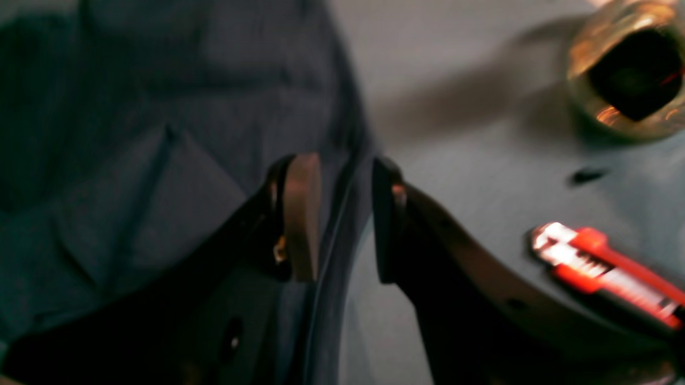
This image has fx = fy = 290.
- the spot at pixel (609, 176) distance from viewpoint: 18.4 centimeters
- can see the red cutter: yes
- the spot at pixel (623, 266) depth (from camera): 16.5 centimeters
